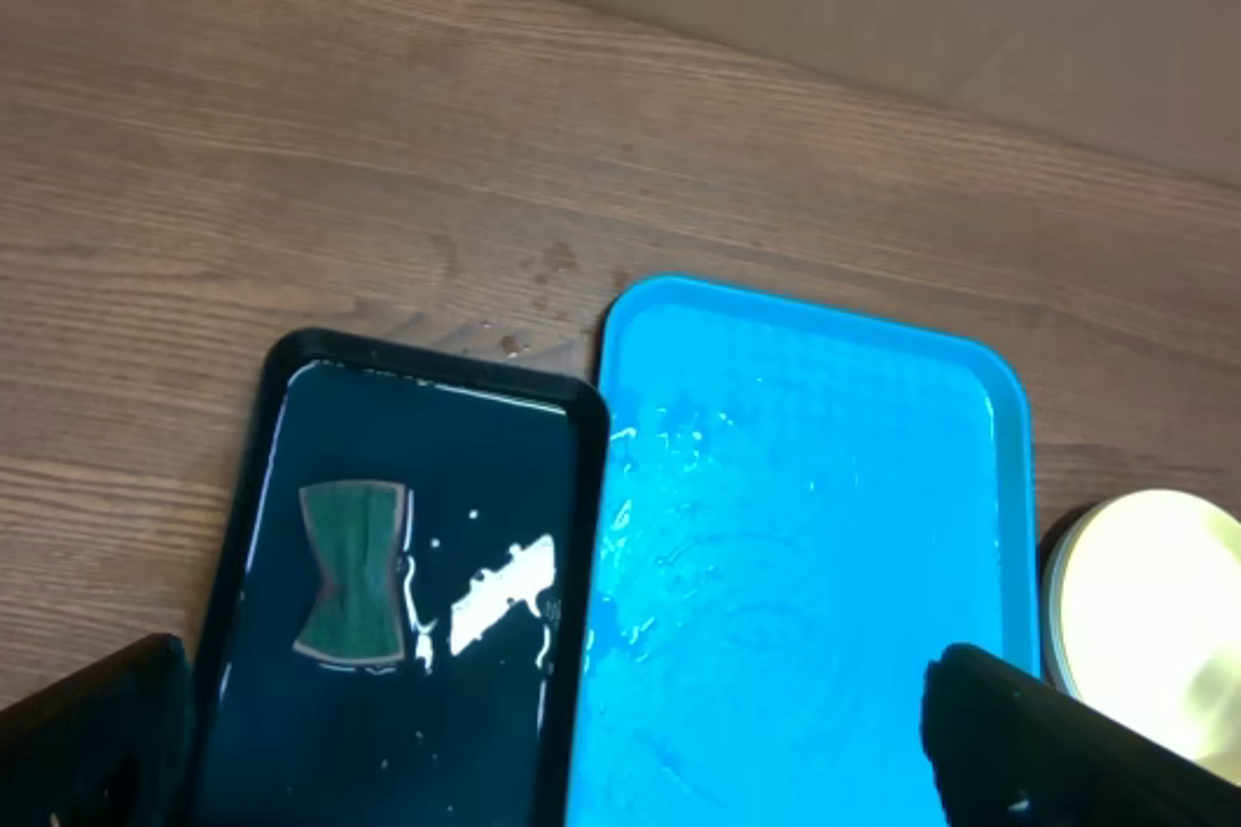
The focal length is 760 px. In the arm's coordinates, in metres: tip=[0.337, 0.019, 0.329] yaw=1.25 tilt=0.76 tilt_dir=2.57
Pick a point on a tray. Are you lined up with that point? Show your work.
Tray: pixel (389, 655)
Spot straight below the gripper: (415, 632)
Error right in the picture ~ -0.013 m
Error up in the picture ~ -0.012 m
Picture right, in the arm's axes = (cos(yaw), sin(yaw)) = (cos(1.25), sin(1.25)) = (0.315, 0.949)
Picture up, in the arm's axes = (-sin(yaw), cos(yaw)) = (-0.949, 0.315)
Move = error right * picture right + error up * picture up = -0.013 * (0.315, 0.949) + (-0.012) * (-0.949, 0.315) = (0.007, -0.016) m
Goal = tip + move = (0.337, 0.019) + (0.007, -0.016) = (0.344, 0.003) m
Length of the move = sqrt(0.007**2 + (-0.016)**2) = 0.017 m
Lined up (within 0.02 m)? 0.017 < 0.02, so yes
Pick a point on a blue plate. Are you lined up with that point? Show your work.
Blue plate: pixel (816, 538)
Spot straight below the gripper: (415, 632)
Error right in the picture ~ 0.243 m
Error up in the picture ~ 0.058 m
Picture right, in the arm's axes = (cos(yaw), sin(yaw)) = (cos(1.25), sin(1.25)) = (0.315, 0.949)
Picture up, in the arm's axes = (-sin(yaw), cos(yaw)) = (-0.949, 0.315)
Move = error right * picture right + error up * picture up = 0.243 * (0.315, 0.949) + 0.058 * (-0.949, 0.315) = (0.022, 0.249) m
Goal = tip + move = (0.337, 0.019) + (0.022, 0.249) = (0.359, 0.268) m
Length of the move = sqrt(0.022**2 + 0.249**2) = 0.250 m
Lined up (within 0.02 m)? 0.250 >= 0.02, so no
